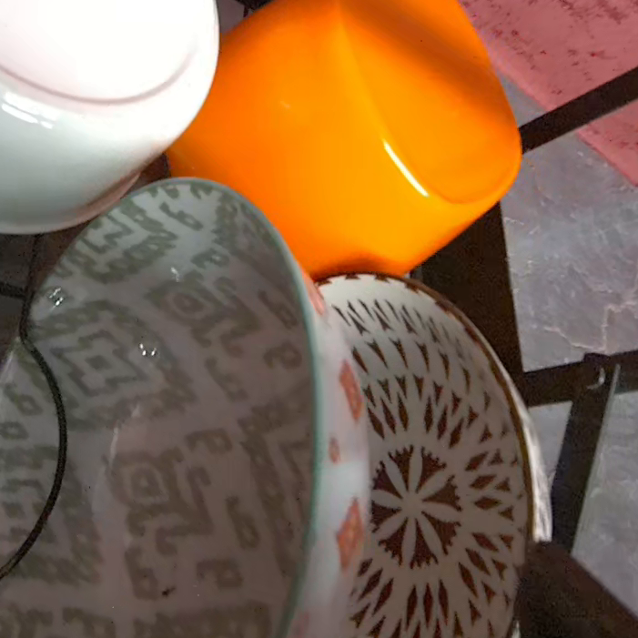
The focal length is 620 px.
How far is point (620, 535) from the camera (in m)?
0.372
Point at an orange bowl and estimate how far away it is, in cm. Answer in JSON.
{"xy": [357, 126], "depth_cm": 17.1}
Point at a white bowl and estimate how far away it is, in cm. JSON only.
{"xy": [5, 31], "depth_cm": 13.8}
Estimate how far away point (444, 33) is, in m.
0.207
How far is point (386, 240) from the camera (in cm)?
18.4
